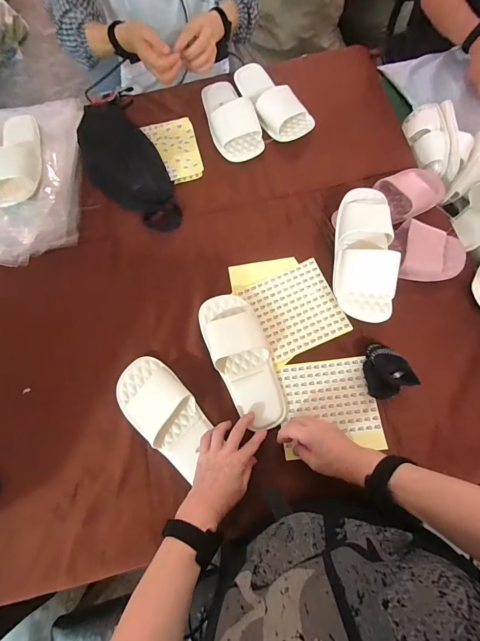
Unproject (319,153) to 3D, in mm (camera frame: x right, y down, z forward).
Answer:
(175, -365, 692)

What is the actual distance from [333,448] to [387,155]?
0.634m

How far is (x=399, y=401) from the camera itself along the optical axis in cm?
55.2

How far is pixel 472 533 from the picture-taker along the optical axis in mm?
327

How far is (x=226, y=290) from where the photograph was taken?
0.618 metres

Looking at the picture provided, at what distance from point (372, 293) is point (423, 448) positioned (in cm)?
27.3

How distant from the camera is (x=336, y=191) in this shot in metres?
0.662

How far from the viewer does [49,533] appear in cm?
52.1

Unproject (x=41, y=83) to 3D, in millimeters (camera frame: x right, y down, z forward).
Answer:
(-1168, -1392, 1860)

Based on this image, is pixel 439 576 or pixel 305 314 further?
pixel 305 314

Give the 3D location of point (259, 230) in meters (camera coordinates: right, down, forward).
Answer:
(0.041, -0.188, 0.656)

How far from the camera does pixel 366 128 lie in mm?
710

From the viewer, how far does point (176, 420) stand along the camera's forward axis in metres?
0.543

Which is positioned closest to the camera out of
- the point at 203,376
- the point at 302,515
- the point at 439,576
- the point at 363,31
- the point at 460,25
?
the point at 439,576

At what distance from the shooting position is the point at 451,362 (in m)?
0.565

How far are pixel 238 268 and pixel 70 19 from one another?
0.660m

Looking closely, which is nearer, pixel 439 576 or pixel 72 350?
pixel 439 576

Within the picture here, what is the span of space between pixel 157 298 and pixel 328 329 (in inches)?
12.99

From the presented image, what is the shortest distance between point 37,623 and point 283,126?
1825 mm

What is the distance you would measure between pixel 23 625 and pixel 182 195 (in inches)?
61.45

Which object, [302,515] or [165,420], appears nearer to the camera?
[302,515]

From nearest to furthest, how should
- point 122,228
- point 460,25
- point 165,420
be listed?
point 165,420 → point 122,228 → point 460,25

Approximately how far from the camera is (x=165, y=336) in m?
0.595
